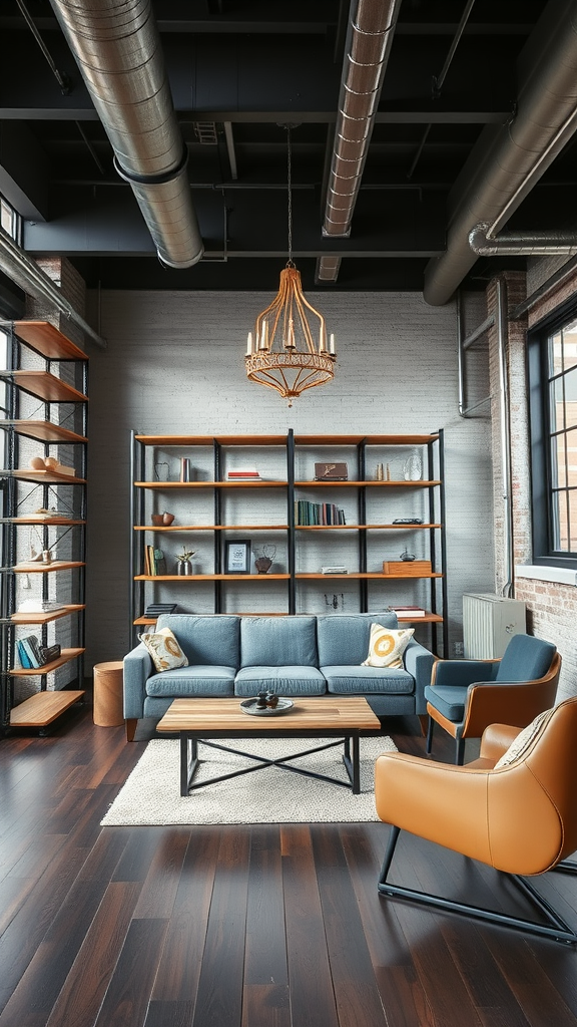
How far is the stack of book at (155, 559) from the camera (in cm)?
662.1
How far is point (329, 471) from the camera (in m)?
6.738
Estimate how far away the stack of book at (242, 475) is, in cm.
666.8
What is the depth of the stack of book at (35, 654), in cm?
541.4
